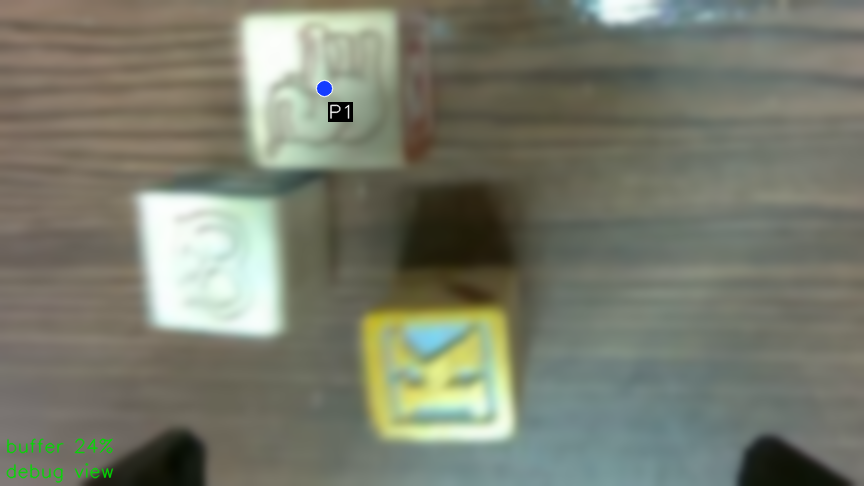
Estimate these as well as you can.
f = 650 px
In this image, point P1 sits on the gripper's left.
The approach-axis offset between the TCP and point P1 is 5.1 cm.
